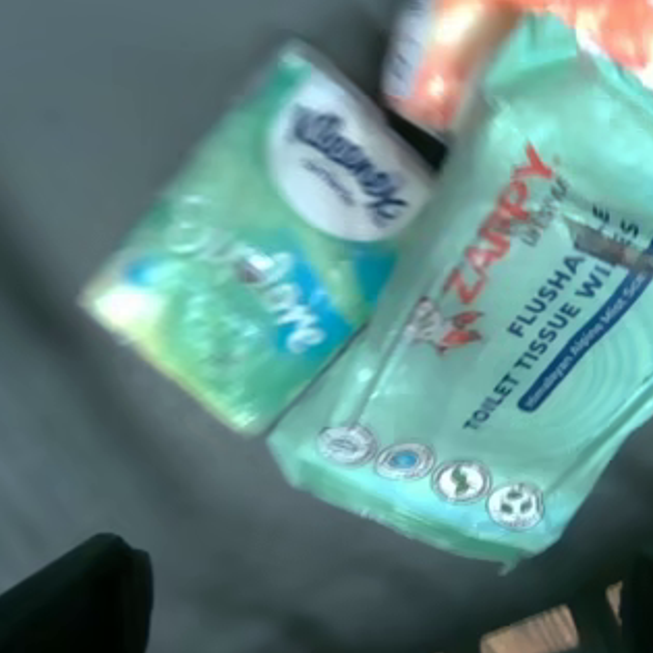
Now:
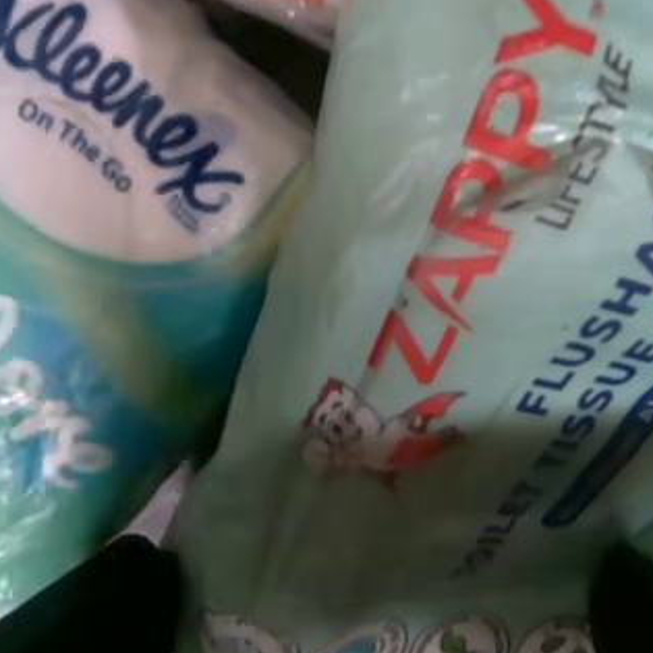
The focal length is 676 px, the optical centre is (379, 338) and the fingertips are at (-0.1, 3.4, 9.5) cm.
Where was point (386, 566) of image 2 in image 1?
[438, 402]
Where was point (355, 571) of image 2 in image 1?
[414, 404]
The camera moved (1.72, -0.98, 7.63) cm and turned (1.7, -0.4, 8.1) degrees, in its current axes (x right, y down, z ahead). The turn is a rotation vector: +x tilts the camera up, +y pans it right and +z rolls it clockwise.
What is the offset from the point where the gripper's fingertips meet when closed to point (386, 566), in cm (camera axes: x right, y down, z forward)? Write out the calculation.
In image 1: (438, 402)
Lens distortion: small
With the camera's turn undone = (438, 402) rotated by (-1.7, 0.4, -8.1) degrees = (453, 413)
Shift in y = 413 - 566 = -153 px
Pixels from centre = 413 - 338 = 75 px
Depth = (focal length * move down - pixels from centre * move ahead) / shift = (676 * (-0.98) - 75 * 7.63) / (-153) = (-662.48 - 572.25) / (-153) = -1234.73 / (-153) = 8.1 cm
Right of the camera = (x - centre x) * depth / focal length = (386 - 379) * 8.1 / 676 = 0.1 cm
Down from the camera = (y - centre y) * depth / focal length = (566 - 338) * 8.1 / 676 = 2.7 cm
From the fingertips = (right, down, depth) - fingertips = (0.1, 2.7, 8.1) - (-0.1, 3.4, 9.5) = (0.2, -0.7, -1.4) cm
Between the fingers? maybe
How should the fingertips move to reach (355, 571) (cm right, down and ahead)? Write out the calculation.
In image 1: (414, 404)
Lens distortion: small
With the camera's turn undone = (414, 404) rotated by (-1.7, 0.4, -8.1) degrees = (429, 418)
Shift in y = 418 - 571 = -153 px
Pixels from centre = 418 - 338 = 80 px
Depth = (focal length * move down - pixels from centre * move ahead) / shift = (676 * (-0.98) - 80 * 7.63) / (-153) = (-662.48 - 610.4) / (-153) = -1272.88 / (-153) = 8.3 cm
Right of the camera = (x - centre x) * depth / focal length = (355 - 379) * 8.3 / 676 = -0.3 cm
Down from the camera = (y - centre y) * depth / focal length = (571 - 338) * 8.3 / 676 = 2.9 cm
From the fingertips = (right, down, depth) - fingertips = (-0.3, 2.9, 8.3) - (-0.1, 3.4, 9.5) = (-0.2, -0.5, -1.2) cm
Between the fingers? yes
